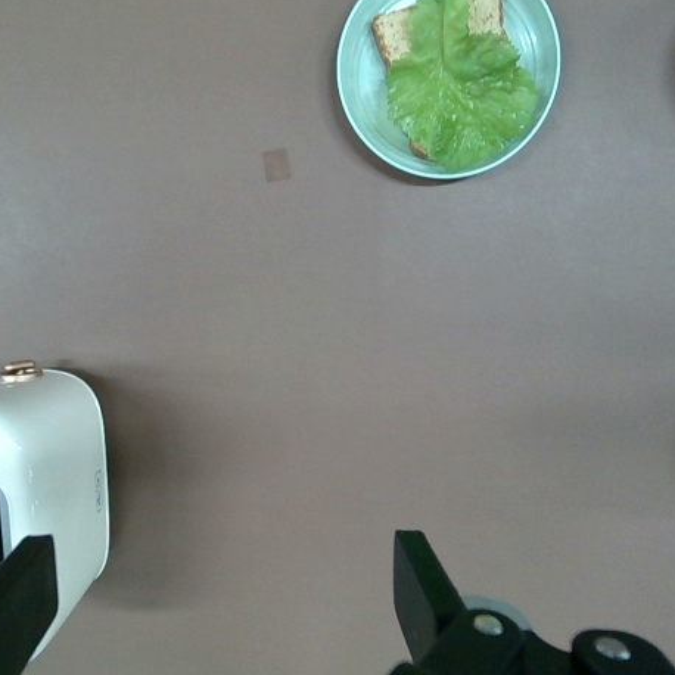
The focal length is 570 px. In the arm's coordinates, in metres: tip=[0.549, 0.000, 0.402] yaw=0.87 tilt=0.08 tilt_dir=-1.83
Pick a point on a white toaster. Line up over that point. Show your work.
White toaster: at (15, 453)
Where the gripper would land: (284, 339)
Offset right in the picture ≈ -0.200 m
Offset up in the picture ≈ -0.061 m
Picture right, in the arm's axes = (cos(yaw), sin(yaw)) = (cos(0.87), sin(0.87)) = (0.645, 0.764)
Picture up, in the arm's axes = (-sin(yaw), cos(yaw)) = (-0.764, 0.645)
Move = offset right · picture right + offset up · picture up = -0.200 · (0.645, 0.764) + (-0.061) · (-0.764, 0.645) = (-0.082, -0.192) m
Goal = tip + move = (0.549, 0.000) + (-0.082, -0.192) = (0.467, -0.192) m
Distance to move = √((-0.082)² + (-0.192)²) = 0.209 m
Lined up to begin with (within 0.02 m)? 0.209 ≥ 0.02, so no
